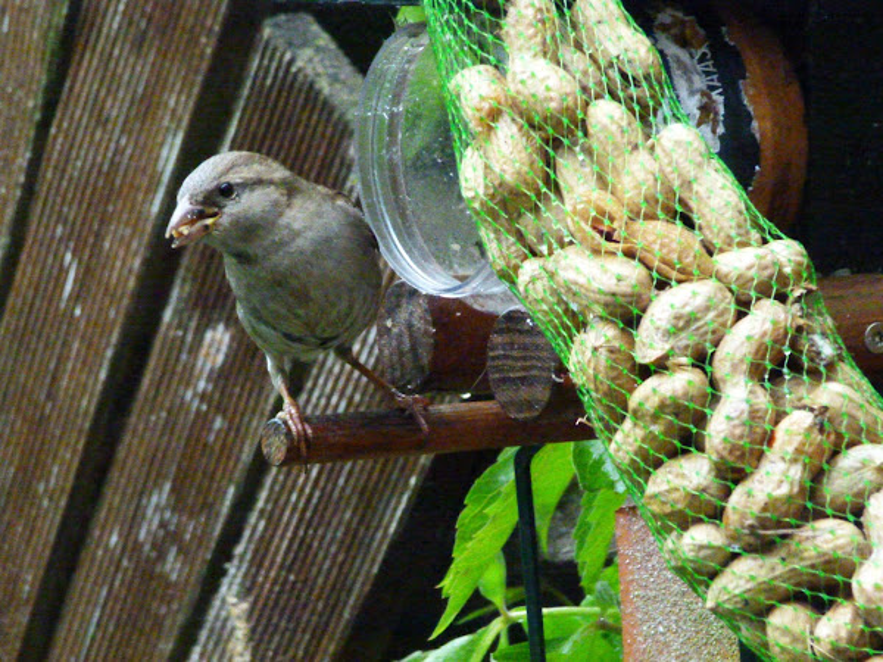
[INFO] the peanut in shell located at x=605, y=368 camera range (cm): 57.1
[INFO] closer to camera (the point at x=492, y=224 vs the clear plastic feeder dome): point at x=492, y=224
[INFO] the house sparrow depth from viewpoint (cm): 79.9
